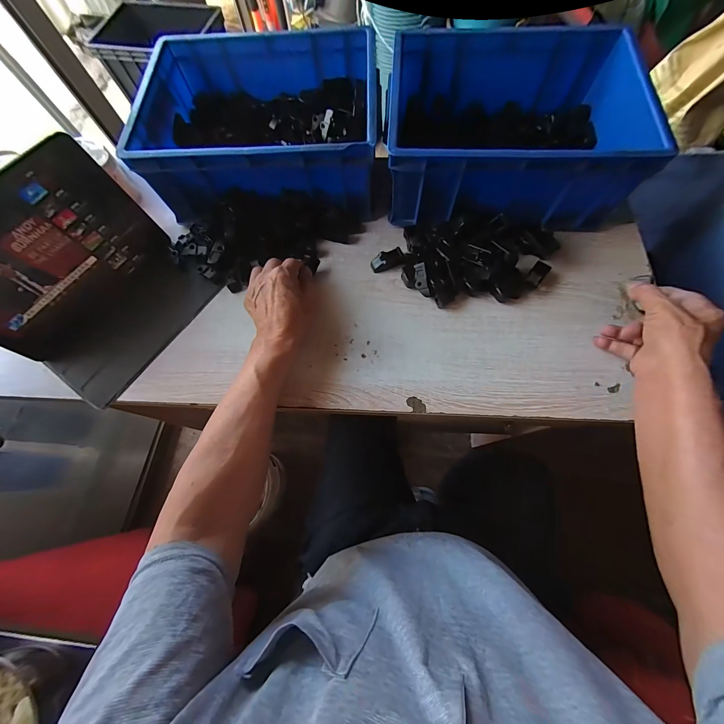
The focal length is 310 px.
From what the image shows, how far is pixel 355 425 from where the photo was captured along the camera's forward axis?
0.643 meters

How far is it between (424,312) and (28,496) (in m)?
1.176

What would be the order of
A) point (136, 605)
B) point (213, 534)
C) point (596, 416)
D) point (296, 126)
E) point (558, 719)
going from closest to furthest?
point (558, 719) < point (136, 605) < point (213, 534) < point (596, 416) < point (296, 126)

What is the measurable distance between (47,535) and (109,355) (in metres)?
0.906

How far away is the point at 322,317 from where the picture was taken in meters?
0.447

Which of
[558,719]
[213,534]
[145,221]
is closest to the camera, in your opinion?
[558,719]

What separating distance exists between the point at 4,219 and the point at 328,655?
56.8 cm

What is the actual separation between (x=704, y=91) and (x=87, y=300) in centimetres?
153.9

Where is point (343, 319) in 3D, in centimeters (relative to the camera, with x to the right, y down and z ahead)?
(-2.6, -6.3, 44.8)

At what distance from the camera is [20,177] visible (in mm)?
353

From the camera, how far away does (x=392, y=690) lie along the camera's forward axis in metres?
0.207

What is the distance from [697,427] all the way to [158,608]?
1.544 feet

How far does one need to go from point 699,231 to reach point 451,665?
973 millimetres

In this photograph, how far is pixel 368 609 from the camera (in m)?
0.301

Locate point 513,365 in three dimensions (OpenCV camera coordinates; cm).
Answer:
(20.3, 0.4, 41.0)

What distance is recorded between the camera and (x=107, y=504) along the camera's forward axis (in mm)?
1074

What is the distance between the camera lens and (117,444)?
1.085 meters

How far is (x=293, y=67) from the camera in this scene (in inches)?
19.90

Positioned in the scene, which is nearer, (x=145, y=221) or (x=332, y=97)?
(x=145, y=221)

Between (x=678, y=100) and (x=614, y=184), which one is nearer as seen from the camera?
(x=614, y=184)

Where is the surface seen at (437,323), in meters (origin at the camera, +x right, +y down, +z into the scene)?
(0.109, -0.055, 0.440)

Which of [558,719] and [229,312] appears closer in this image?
[558,719]

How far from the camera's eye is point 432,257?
45.4 cm
